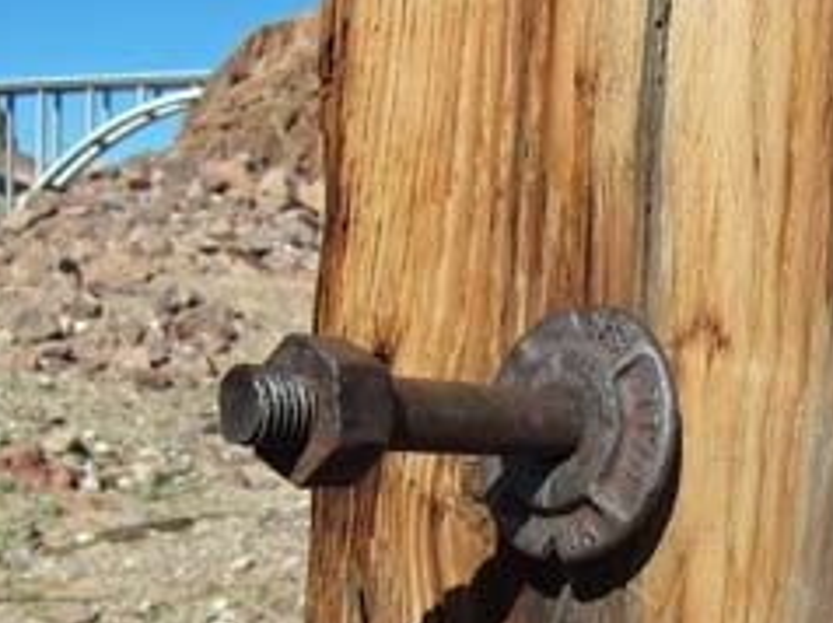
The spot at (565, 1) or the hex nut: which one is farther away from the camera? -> Farther: the spot at (565, 1)
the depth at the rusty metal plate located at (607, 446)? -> Close to 666 mm.
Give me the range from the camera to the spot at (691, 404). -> About 666 mm.
